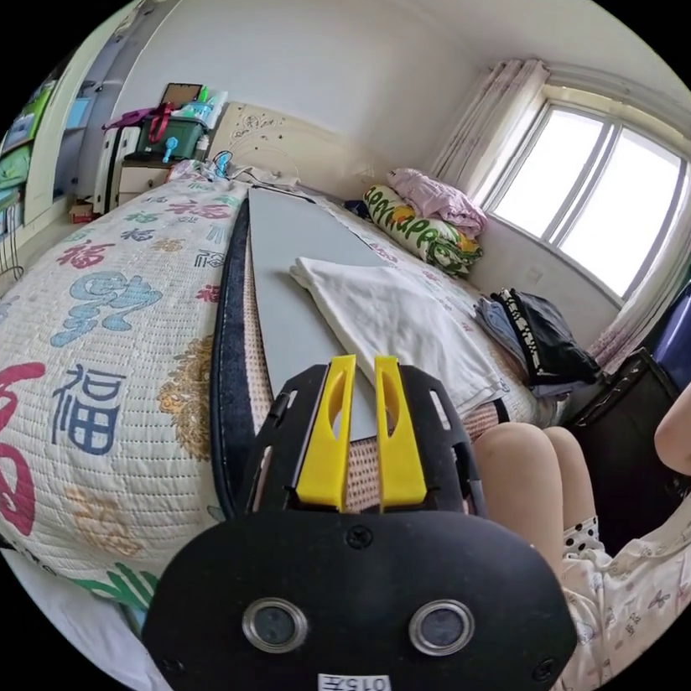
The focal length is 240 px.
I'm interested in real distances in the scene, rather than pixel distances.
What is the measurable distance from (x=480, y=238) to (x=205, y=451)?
2.92 meters

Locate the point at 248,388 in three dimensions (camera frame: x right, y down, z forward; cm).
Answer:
(-13.8, 6.0, 31.8)

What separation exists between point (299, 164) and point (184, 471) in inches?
130.59

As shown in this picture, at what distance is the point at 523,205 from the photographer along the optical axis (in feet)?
6.74

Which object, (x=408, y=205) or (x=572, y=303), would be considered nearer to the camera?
(x=572, y=303)

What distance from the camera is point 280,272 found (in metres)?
0.62

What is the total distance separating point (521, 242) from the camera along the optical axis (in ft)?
6.03

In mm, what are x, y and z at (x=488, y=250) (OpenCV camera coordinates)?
(1541, -1059, 2161)

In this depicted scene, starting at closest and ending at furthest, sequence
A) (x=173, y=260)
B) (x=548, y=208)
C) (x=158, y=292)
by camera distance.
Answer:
(x=158, y=292) → (x=173, y=260) → (x=548, y=208)

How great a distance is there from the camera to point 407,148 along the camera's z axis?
2628 millimetres

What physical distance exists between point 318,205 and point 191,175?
1.20 m

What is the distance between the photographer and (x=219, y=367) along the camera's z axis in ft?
1.07

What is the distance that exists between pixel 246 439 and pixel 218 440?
35mm

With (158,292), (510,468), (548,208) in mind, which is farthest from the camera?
(548,208)

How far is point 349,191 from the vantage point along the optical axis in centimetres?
286.6

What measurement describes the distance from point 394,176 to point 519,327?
95.69 inches

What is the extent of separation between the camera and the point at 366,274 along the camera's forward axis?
663 millimetres

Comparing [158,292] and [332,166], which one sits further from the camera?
[332,166]

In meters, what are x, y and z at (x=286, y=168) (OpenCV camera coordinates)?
(-0.773, -2.193, 2.416)

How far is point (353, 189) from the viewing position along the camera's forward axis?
2.86m

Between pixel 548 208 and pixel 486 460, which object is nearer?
pixel 486 460

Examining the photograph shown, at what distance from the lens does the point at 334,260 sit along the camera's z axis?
85.7cm

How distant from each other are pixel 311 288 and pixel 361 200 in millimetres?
2767
